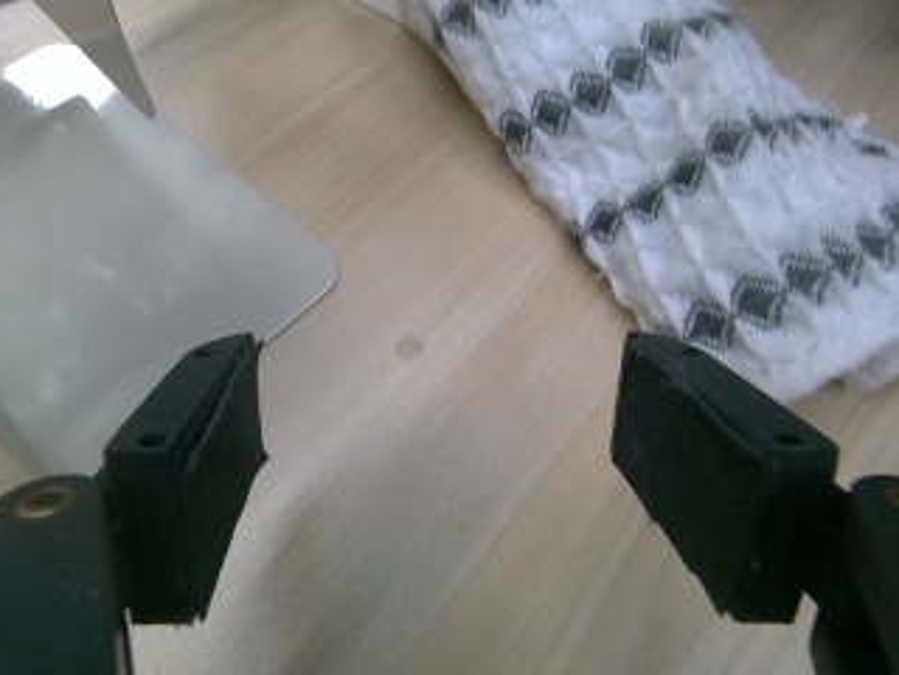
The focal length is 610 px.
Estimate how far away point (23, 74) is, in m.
0.20
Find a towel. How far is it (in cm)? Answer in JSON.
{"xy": [712, 181], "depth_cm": 14.5}
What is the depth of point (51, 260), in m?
0.16
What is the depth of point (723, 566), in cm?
7.2
